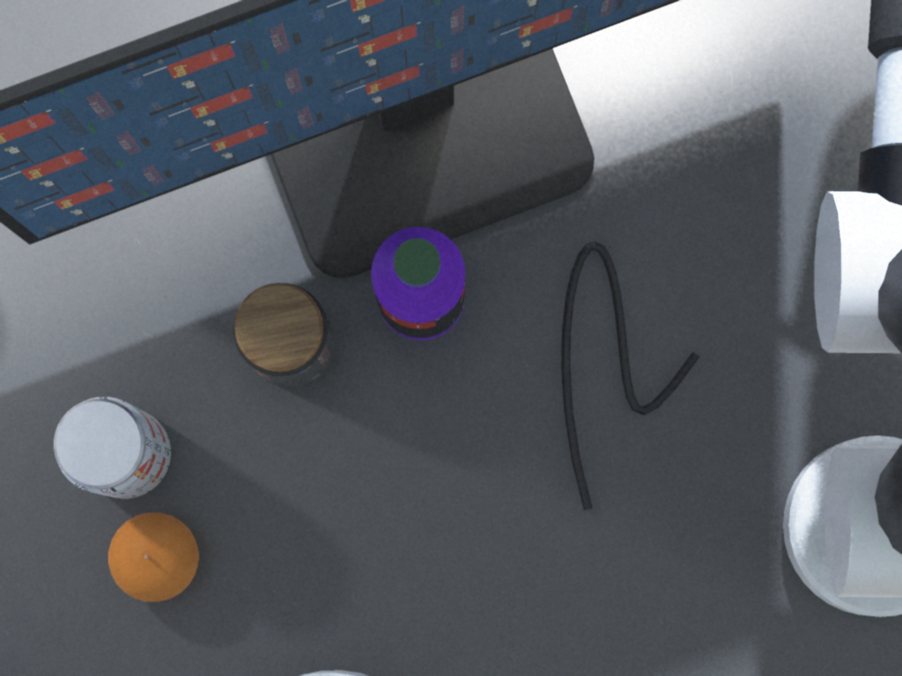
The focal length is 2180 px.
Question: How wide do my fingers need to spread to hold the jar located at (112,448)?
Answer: Best guess: 0.2 ft.

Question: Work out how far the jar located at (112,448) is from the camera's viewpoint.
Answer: The camera is 4.7 ft from the jar located at (112,448).

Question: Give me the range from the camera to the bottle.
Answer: Estimated at 4.6 ft.

